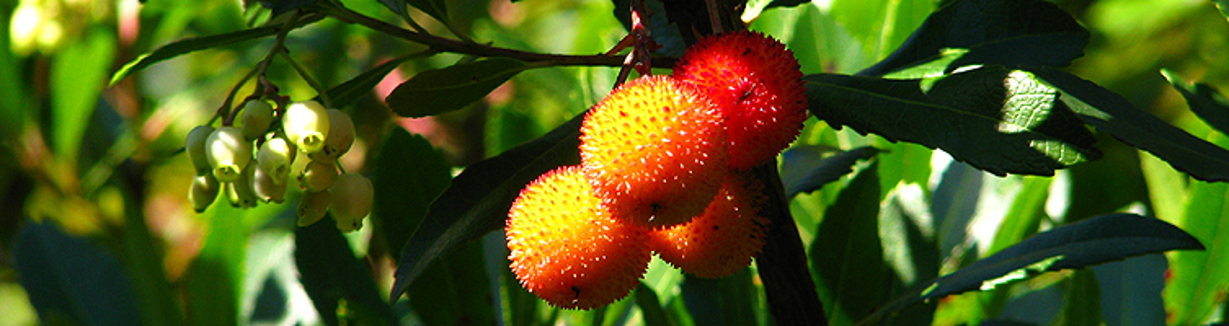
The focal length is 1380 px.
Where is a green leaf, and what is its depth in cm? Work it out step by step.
Pixel: (962, 116)
Opposite edges: (808, 93), (1092, 139)
Size in pixels = sqrt((1092 - 808)^2 + (139 - 93)^2) = 288 px
True size: about 3.8 cm
Depth = focal length * true size / size in pixels = 1380 * 3.8 / 288 = 18.2 cm
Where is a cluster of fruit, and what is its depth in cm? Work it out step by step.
Pixel: (661, 175)
Opposite edges: (527, 289), (795, 61)
Size in pixels = sqrt((795 - 527)^2 + (289 - 61)^2) = 352 px
True size: about 4.7 cm
Depth = focal length * true size / size in pixels = 1380 * 4.7 / 352 = 18.4 cm
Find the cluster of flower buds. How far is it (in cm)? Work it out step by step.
Pixel: (273, 158)
Opposite edges: (185, 147), (369, 180)
Size in pixels = sqrt((369 - 185)^2 + (180 - 147)^2) = 187 px
True size: about 2.9 cm
Depth = focal length * true size / size in pixels = 1380 * 2.9 / 187 = 21.4 cm
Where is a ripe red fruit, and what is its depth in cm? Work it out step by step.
Pixel: (655, 152)
Opposite edges: (629, 82), (683, 222)
Size in pixels = sqrt((683 - 629)^2 + (222 - 82)^2) = 150 px
True size: about 1.9 cm
Depth = focal length * true size / size in pixels = 1380 * 1.9 / 150 = 17.5 cm
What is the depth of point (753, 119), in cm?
18.0
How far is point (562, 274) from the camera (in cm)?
19.1
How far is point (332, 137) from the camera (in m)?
0.212
